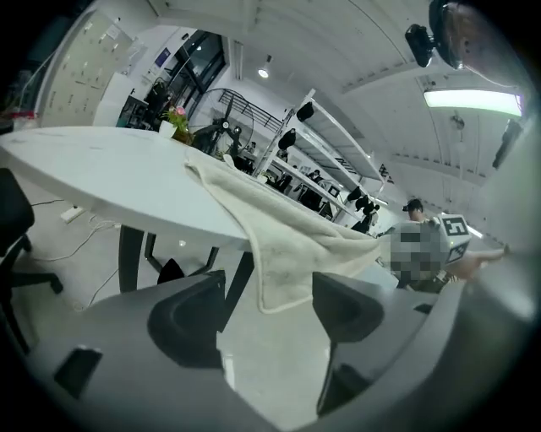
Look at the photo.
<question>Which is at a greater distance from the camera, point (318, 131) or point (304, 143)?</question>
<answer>Point (318, 131)</answer>
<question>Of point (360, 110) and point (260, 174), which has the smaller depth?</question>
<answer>Point (260, 174)</answer>
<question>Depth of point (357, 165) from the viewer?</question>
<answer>Approximately 6.7 ft</answer>
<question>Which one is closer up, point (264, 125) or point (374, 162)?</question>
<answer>Point (374, 162)</answer>
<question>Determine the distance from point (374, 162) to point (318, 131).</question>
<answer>Approximately 5.2 ft</answer>
